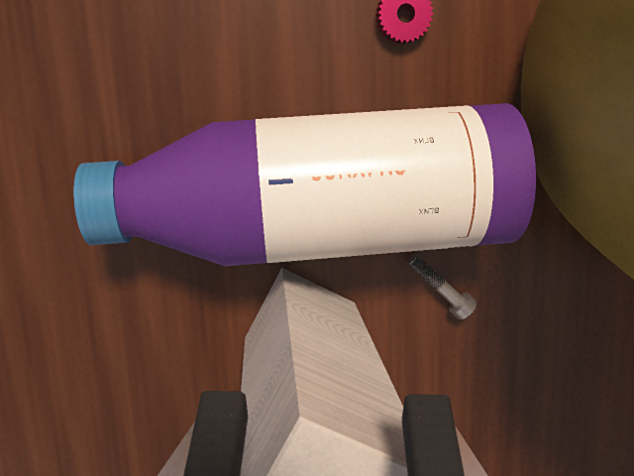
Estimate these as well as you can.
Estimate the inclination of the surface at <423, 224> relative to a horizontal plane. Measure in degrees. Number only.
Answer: 28
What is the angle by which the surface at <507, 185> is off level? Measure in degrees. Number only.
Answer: 0
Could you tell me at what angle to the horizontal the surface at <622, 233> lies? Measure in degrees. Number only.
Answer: 85
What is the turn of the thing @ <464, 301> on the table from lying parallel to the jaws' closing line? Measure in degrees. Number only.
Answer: 43
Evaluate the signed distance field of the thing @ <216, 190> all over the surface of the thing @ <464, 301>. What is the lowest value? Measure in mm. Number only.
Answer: 13
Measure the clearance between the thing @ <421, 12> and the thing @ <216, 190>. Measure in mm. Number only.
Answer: 29
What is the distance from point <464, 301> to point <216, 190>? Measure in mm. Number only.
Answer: 124
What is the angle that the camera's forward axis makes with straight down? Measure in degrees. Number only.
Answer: 14
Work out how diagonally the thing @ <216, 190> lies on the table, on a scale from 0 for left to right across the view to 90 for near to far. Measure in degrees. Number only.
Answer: 4
